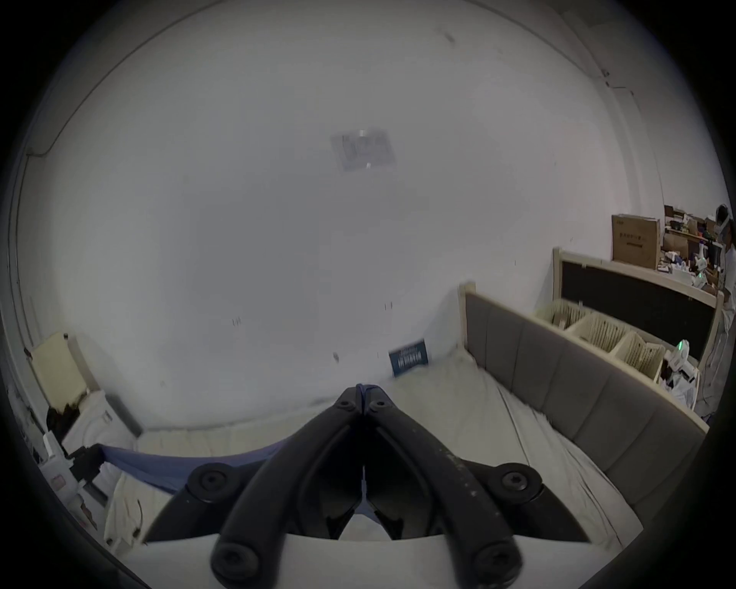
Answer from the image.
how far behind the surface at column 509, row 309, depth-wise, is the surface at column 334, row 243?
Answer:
16.2 cm
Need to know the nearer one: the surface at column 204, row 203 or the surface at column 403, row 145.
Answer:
The surface at column 204, row 203
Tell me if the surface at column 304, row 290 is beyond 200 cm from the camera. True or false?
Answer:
False
